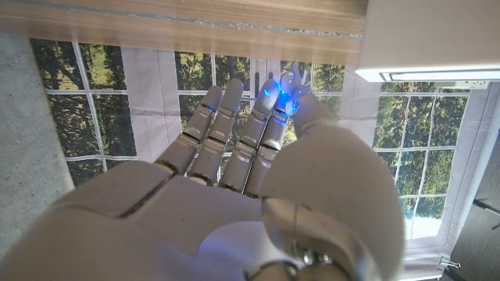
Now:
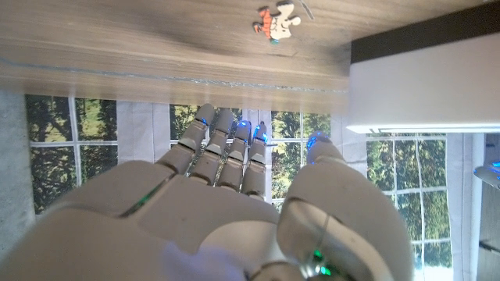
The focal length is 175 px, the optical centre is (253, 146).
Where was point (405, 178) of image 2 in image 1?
[413, 136]
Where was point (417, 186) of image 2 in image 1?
[425, 144]
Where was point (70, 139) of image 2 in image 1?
[82, 87]
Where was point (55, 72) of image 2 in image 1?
[55, 10]
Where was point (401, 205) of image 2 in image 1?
[404, 162]
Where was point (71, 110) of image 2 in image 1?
[77, 57]
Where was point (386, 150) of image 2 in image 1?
[399, 106]
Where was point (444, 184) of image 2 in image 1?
[453, 143]
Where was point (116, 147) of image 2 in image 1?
[126, 97]
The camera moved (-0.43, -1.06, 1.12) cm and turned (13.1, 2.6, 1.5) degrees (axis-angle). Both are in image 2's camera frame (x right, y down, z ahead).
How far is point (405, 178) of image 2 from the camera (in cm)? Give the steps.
In image 1: (413, 136)
Lens distortion: small
Without the rotation = (413, 136) rotated by (-13.1, -2.6, -1.5) degrees = (401, 172)
Parallax in y = 172 - 178 = -6 px, too small to triangulate
Depth by eye ~ 70.7 cm
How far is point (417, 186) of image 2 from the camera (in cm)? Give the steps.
In image 1: (425, 144)
Lens distortion: small
Without the rotation = (425, 144) rotated by (-13.1, -2.6, -1.5) degrees = (414, 179)
Parallax in y = 179 - 186 = -7 px, too small to triangulate
Depth by eye ~ 71.8 cm
